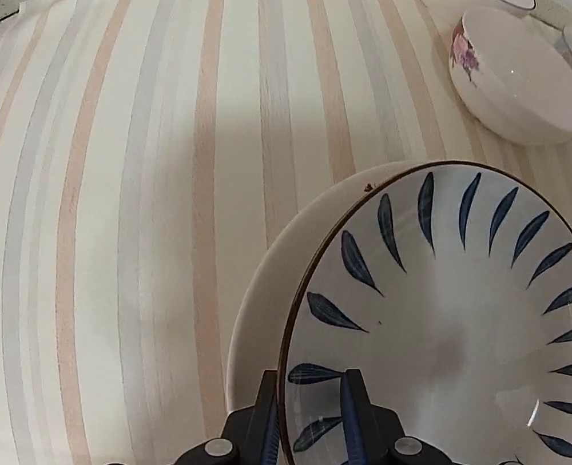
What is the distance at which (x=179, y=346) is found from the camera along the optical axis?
0.14 meters

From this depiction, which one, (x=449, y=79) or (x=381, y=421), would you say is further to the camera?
(x=449, y=79)

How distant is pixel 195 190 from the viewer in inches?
6.77

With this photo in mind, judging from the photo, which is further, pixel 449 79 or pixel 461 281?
pixel 449 79

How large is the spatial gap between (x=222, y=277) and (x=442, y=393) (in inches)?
4.54

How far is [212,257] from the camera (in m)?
0.16

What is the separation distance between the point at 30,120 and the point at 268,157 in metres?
0.17

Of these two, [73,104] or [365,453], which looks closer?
[365,453]

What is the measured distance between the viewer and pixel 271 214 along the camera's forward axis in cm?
17.3

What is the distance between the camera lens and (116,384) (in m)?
0.14

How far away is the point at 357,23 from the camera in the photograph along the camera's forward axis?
23.2cm

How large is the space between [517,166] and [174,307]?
23.2 centimetres

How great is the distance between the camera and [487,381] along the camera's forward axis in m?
0.14

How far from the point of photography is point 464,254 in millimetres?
147

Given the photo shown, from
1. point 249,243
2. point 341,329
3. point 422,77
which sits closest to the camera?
point 341,329

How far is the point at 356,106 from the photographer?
0.658 ft

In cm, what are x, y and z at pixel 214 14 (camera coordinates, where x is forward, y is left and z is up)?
(22.4, 5.5, 16.7)

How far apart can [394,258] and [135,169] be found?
0.14 m

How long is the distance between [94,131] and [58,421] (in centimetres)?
16.0

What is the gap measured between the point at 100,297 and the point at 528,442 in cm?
22.6

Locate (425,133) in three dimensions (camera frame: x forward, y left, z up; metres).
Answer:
(0.200, -0.085, 0.064)

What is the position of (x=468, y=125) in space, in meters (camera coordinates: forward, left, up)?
(0.207, -0.121, 0.077)

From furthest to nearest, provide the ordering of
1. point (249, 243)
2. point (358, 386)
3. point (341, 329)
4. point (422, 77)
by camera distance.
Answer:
point (422, 77) → point (249, 243) → point (341, 329) → point (358, 386)
